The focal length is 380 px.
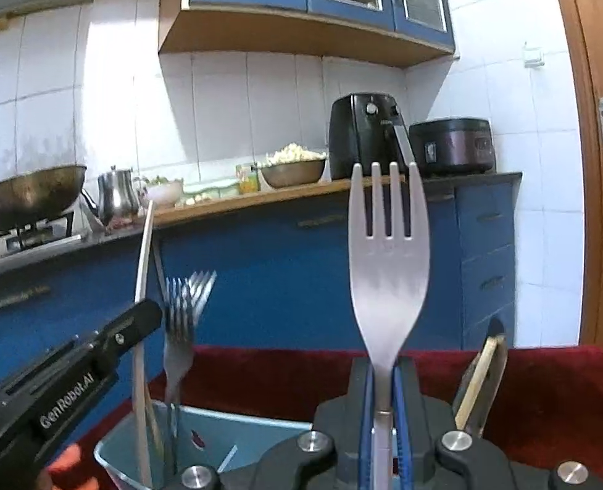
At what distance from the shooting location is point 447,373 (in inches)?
14.50

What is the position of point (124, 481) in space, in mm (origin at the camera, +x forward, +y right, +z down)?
(145, -94, 110)

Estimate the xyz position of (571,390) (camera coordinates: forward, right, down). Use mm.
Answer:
(269, 248, 137)

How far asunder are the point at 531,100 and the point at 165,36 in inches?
49.13

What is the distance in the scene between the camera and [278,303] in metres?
0.772

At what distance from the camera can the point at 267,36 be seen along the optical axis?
1.091 metres

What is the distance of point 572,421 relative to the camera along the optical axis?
0.755 feet

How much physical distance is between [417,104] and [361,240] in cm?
164.1

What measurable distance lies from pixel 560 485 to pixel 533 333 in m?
1.537

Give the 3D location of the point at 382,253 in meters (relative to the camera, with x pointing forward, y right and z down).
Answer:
(0.130, 0.028, 0.003)

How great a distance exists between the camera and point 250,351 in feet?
1.698

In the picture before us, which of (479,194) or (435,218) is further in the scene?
(479,194)

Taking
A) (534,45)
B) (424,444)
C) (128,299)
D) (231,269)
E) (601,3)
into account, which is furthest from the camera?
(534,45)

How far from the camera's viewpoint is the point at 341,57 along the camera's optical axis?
4.591 ft

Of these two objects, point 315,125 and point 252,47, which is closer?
point 252,47

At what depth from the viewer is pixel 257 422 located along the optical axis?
0.182 metres

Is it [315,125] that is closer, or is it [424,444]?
[424,444]

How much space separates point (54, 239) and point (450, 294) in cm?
109.1

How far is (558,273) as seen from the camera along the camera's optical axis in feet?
3.805

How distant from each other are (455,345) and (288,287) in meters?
0.661

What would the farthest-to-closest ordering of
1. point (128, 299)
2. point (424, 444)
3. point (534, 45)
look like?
point (534, 45), point (128, 299), point (424, 444)

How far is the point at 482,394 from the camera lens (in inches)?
4.96

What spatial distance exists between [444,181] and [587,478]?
102.8cm
